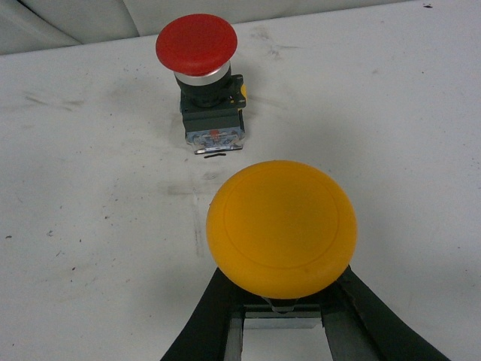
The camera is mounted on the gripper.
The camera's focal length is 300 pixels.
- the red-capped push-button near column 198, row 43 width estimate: 38mm
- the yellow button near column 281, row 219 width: 35mm
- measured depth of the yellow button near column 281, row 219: 70mm
